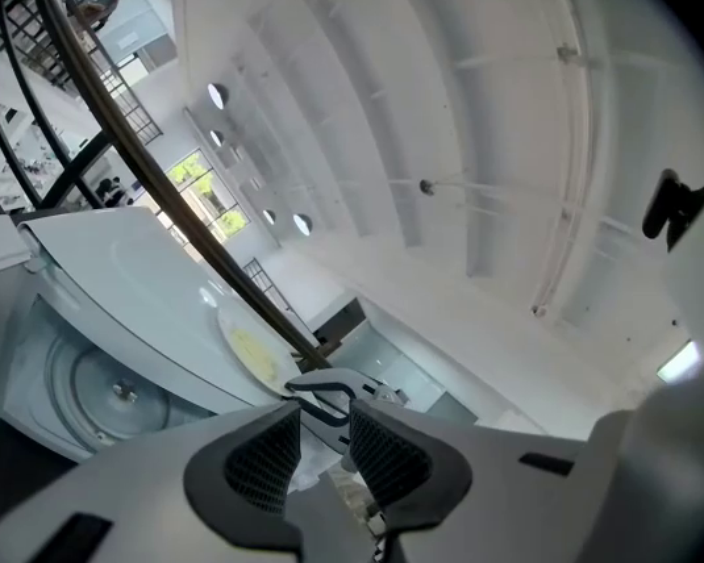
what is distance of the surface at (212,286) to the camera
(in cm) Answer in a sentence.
The surface at (212,286) sits 32 cm from the camera.
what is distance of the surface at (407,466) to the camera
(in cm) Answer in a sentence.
The surface at (407,466) sits 6 cm from the camera.
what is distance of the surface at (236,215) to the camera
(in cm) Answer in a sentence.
The surface at (236,215) sits 663 cm from the camera.
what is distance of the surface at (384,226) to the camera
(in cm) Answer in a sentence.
The surface at (384,226) sits 428 cm from the camera.
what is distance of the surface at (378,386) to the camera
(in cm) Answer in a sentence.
The surface at (378,386) sits 21 cm from the camera.
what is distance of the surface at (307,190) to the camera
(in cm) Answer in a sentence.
The surface at (307,190) sits 522 cm from the camera.
